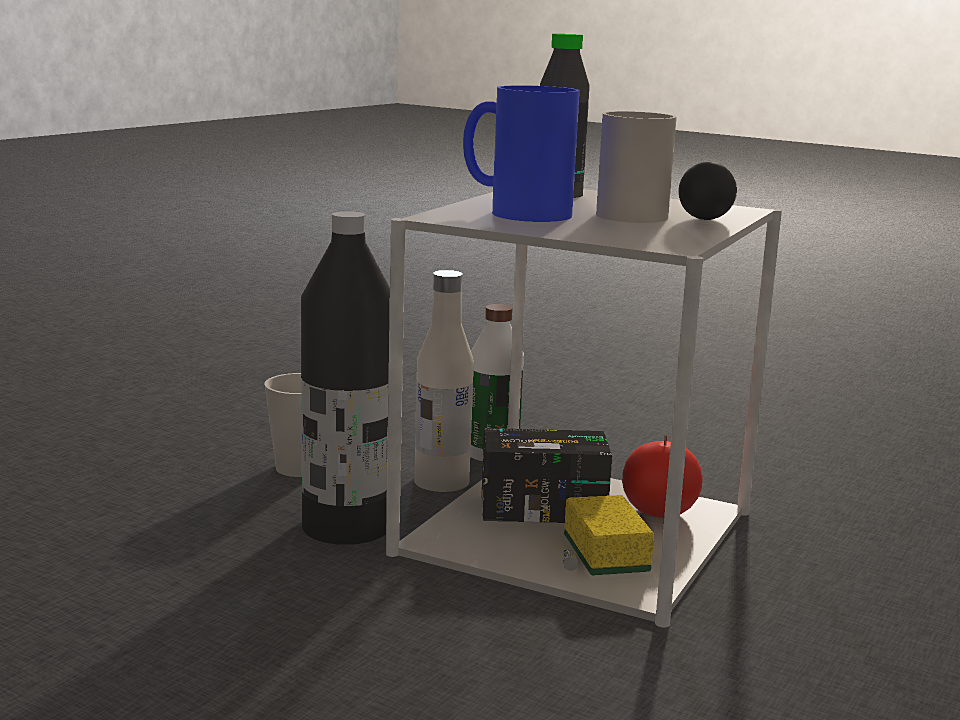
- camera to the bolt located at x=569, y=561 distance pls
Give it in feet.
- 3.7 feet
- Which sits further from the lens, pixel x=504, y=405 or the mug located at x=635, y=166?
- pixel x=504, y=405
- depth of the ball located at x=707, y=190
Give it in feet.
- 3.6 feet
- Checking: how far is pixel x=592, y=455 from my camera right now? Give it in feet.
- 3.9 feet
- I'd like the distance from the camera to pixel x=619, y=603. Give it in feet.
- 3.5 feet
- how far away is the mug located at x=635, y=166 from the ball located at x=707, y=190
Give it in feet.
- 0.2 feet
- Guess how far pixel x=21, y=181 is from the lens. Give it in feet.
- 10.3 feet
